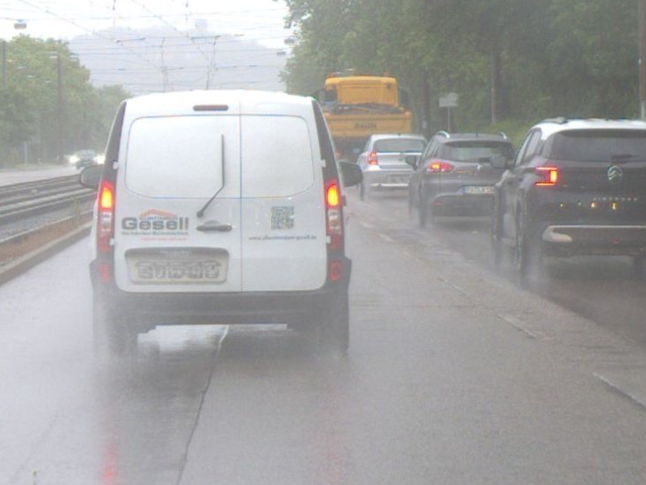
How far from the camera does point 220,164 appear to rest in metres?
19.4

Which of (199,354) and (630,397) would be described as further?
(199,354)

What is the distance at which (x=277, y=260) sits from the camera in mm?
19390

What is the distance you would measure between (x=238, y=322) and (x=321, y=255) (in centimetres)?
68

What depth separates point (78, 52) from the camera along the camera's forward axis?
19377mm

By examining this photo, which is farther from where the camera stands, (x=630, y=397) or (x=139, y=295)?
(x=139, y=295)

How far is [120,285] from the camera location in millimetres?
19165

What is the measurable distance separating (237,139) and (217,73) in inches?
17.4

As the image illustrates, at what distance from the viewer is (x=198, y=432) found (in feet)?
63.6

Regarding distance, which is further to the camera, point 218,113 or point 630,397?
point 218,113

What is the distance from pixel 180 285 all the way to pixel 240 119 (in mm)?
1126

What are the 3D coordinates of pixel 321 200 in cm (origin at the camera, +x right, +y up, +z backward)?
(-1, 27, -1942)

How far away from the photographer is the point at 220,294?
63.6 ft

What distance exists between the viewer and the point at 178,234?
764 inches

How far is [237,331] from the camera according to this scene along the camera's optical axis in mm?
19588

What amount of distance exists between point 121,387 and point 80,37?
8.09ft

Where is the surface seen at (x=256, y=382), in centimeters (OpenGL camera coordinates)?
(-42, -89, -1942)

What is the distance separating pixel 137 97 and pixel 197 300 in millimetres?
1337

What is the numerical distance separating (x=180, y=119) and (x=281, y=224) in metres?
0.94

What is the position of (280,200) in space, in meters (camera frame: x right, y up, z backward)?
(-0.27, 0.27, -19.39)

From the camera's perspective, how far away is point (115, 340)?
1933 centimetres
